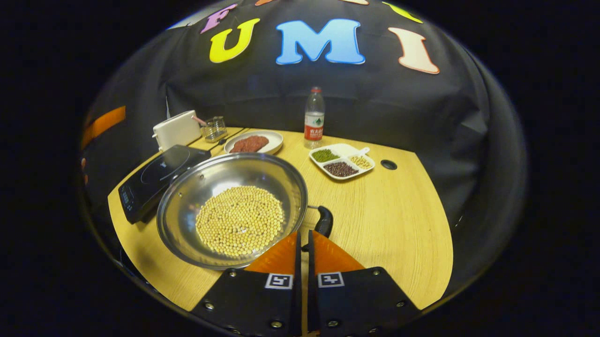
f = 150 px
Query: Pick the farther one: the table at 398,224 or point 363,249.
Result: The table at 398,224
Query: Pick the farther one: point 262,217 or point 357,277.
Result: Point 262,217
Query: Pick the farther one: point 212,164 or point 308,76.
Result: Point 308,76
Query: Pick the farther one: point 281,220 or point 351,157.
Result: Point 351,157
Query: Report the point-to-point distance between the table at 398,224 and point 351,157.
Result: 24.4 centimeters
Query: Distance from point 262,217 to point 281,220?
Result: 3.4 centimeters
Query: Checking: how far is point 212,164 from point 357,277?
Result: 34.4 centimeters
